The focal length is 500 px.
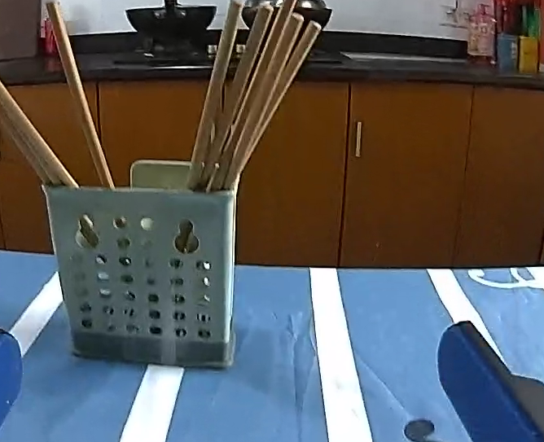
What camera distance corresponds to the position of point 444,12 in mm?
1920

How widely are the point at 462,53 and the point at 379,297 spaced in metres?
1.83

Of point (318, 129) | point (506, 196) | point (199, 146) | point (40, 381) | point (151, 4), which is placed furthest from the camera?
point (151, 4)

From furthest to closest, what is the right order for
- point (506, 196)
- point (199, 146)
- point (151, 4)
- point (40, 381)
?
1. point (151, 4)
2. point (506, 196)
3. point (40, 381)
4. point (199, 146)

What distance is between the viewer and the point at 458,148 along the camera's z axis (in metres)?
1.55

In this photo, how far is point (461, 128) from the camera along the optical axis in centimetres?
152.3

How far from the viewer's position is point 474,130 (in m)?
1.53

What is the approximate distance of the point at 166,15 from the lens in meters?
1.46

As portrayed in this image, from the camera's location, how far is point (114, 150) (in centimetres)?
147.1

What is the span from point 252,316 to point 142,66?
1186mm

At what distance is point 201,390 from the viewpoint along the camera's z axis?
34.8 centimetres

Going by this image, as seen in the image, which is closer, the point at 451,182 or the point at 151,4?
the point at 451,182

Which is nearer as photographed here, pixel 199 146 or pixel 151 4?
pixel 199 146

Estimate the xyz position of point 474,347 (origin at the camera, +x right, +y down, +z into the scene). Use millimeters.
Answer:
(44, 28, 100)

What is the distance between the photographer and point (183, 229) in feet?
1.09

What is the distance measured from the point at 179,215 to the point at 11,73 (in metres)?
1.40

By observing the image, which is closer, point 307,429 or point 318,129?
point 307,429

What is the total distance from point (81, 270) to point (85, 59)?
1.51 m

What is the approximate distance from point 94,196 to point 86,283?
0.233 ft

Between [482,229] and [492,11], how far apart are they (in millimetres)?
939

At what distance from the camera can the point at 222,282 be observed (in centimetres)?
34.6

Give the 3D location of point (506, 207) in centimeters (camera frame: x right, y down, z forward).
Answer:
(82.6, -3.4, 163.3)

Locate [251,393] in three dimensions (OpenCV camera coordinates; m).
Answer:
(-0.013, 0.124, 0.347)
